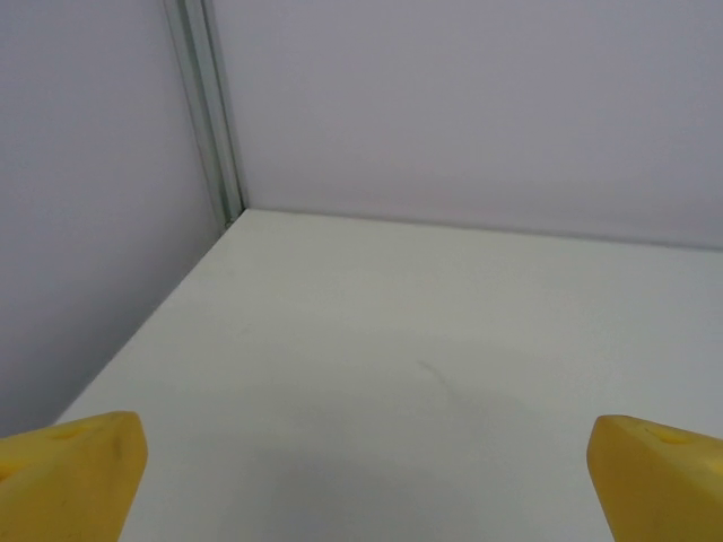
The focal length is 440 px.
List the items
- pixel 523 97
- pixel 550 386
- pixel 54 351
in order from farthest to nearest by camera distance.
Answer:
pixel 523 97 → pixel 54 351 → pixel 550 386

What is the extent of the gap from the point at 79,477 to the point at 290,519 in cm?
18.4

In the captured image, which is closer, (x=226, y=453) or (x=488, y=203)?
(x=226, y=453)

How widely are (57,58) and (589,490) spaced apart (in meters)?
0.446

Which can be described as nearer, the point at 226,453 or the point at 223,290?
the point at 226,453

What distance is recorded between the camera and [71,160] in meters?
0.340

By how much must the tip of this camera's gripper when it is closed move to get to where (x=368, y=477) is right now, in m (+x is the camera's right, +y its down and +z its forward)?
(0.004, 0.082, 0.157)

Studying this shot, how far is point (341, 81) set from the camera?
1.412 feet

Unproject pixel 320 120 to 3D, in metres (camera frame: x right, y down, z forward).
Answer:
(-0.039, -0.156, 0.457)

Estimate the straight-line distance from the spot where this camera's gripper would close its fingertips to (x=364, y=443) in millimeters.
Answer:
188

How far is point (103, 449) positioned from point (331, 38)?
41.3 cm

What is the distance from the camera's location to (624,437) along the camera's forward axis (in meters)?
0.081

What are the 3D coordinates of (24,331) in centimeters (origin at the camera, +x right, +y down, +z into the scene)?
(-24.2, 4.4, 31.7)

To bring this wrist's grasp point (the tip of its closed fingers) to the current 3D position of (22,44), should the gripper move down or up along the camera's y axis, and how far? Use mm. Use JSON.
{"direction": "up", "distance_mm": 185}

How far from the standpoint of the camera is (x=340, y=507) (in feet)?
0.777

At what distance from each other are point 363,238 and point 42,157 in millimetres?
276

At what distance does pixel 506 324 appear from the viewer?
13.68 inches

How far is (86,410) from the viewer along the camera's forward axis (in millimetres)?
291

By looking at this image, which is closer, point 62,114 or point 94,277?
point 62,114

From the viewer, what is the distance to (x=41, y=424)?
0.340 meters

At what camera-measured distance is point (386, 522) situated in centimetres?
23.0

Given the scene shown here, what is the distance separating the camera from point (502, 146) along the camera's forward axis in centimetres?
43.2

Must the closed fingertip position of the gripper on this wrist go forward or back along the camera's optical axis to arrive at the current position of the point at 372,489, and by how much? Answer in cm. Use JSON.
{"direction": "forward", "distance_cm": 15.1}

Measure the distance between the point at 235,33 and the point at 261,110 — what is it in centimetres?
7.4

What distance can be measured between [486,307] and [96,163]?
343 millimetres

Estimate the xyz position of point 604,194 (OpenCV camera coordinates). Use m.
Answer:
(0.245, -0.076, 0.437)

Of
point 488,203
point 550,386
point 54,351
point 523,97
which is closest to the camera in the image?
point 550,386
